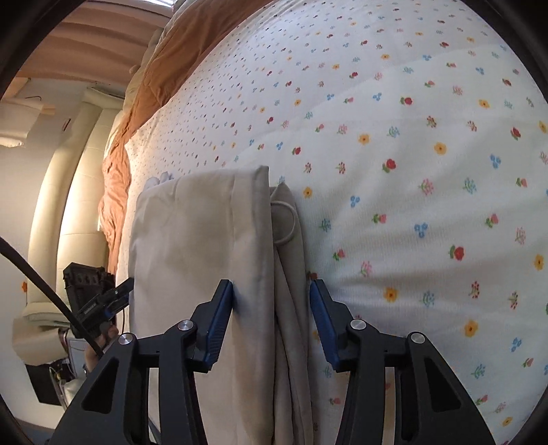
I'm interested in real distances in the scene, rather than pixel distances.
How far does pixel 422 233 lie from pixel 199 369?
0.124 m

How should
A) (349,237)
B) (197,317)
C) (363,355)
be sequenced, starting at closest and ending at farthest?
1. (363,355)
2. (197,317)
3. (349,237)

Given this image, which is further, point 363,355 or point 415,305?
point 415,305

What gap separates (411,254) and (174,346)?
0.399 ft

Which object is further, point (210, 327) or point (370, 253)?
point (370, 253)

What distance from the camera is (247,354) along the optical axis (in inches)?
4.59

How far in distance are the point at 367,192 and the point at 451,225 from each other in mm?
57

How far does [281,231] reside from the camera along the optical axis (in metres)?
0.144

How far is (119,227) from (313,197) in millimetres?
1097

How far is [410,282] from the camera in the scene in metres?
0.102

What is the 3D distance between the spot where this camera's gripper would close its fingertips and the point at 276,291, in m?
0.001

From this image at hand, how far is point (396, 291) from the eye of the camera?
108 millimetres

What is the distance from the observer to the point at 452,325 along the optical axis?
7.8 centimetres

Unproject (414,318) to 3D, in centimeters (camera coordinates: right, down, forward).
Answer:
(7.7, 4.7, 9.6)

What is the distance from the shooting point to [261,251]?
0.129 m

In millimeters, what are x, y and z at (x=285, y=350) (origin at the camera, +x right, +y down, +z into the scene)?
(7, 70, 118)

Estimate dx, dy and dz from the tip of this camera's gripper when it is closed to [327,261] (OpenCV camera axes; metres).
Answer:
(0.034, -0.017, 0.014)

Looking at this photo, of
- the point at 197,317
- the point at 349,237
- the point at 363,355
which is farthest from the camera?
the point at 349,237

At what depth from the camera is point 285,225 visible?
0.145m

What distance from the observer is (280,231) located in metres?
0.144

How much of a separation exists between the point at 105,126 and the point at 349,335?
1.703 m

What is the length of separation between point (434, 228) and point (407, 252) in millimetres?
21

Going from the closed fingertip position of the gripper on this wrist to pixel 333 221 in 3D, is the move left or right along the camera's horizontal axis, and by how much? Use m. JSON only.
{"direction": "right", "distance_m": 0.038}

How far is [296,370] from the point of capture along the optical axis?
112 mm

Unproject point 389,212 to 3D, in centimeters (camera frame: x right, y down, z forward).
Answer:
(6.7, -1.1, 11.6)

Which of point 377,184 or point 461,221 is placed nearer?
point 461,221

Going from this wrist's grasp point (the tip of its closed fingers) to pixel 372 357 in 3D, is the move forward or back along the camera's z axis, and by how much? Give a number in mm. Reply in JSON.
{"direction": "back", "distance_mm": 66}
